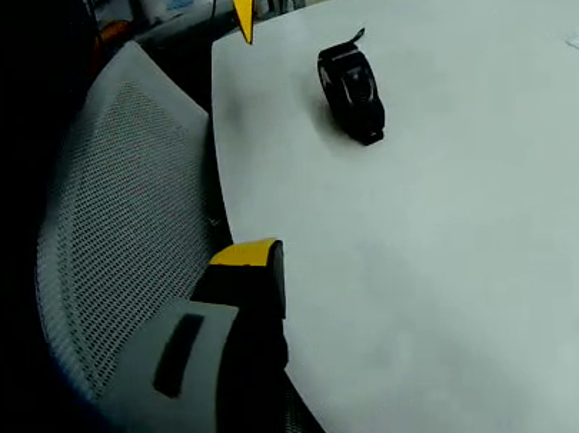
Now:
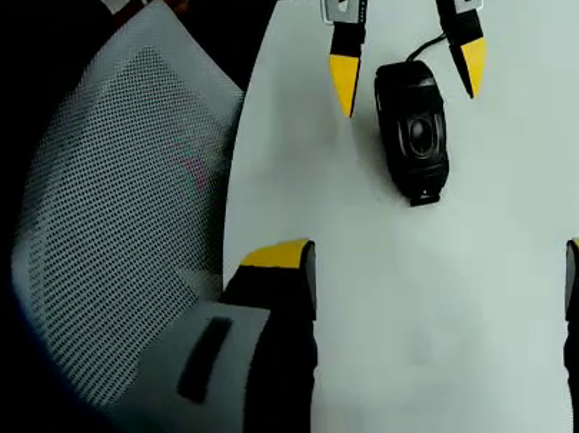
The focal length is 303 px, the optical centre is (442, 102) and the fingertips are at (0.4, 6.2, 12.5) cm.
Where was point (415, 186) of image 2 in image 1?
[363, 127]
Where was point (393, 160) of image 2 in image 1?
[342, 116]
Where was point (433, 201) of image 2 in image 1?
[379, 138]
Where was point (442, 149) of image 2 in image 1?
[375, 96]
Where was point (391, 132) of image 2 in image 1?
[337, 93]
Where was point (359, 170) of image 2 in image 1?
[317, 138]
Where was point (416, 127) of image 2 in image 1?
[354, 76]
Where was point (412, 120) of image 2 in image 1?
[350, 71]
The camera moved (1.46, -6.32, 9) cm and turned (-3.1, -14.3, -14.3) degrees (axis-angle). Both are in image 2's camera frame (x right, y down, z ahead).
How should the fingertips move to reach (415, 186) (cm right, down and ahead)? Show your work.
Same point in image 1: (363, 127)
Lens distortion: small
Without the rotation = (363, 127) rotated by (3.1, 14.3, 14.3) degrees = (438, 100)
Disparity in y = 100 - 186 = -86 px
Pixels from centre = 100 - 102 = -2 px
Depth = (focal length * move down - pixels from centre * move ahead) / disparity = (303 * (-6.32) - (-2) * 9) / (-86) = (-1914.96 - (-18)) / (-86) = -1896.96 / (-86) = 22.1 cm
Right of the camera ~ -2.0 cm
Down from the camera ~ 6.3 cm
Offset = (right, down, depth) - fingertips = (-2.0, 6.3, 22.1) - (0.4, 6.2, 12.5) = (-2.4, 0.1, 9.6) cm
If I closed now, would that point be between the fingertips? no
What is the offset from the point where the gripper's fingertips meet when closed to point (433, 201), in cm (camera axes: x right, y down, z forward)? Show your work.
Same point in image 1: (379, 138)
Lens distortion: small
Without the rotation = (379, 138) rotated by (3.1, 14.3, 14.3) degrees = (450, 114)
Disparity in y = 114 - 201 = -87 px
Pixels from centre = 114 - 102 = 12 px
Depth = (focal length * move down - pixels from centre * move ahead) / disparity = (303 * (-6.32) - 12 * 9) / (-87) = (-1914.96 - 108) / (-87) = -2022.96 / (-87) = 23.3 cm
Right of the camera ~ -0.7 cm
Down from the camera ~ 7.9 cm
Offset = (right, down, depth) - fingertips = (-0.7, 7.9, 23.3) - (0.4, 6.2, 12.5) = (-1.1, 1.7, 10.8) cm
If I closed now, would that point be between the fingertips? no
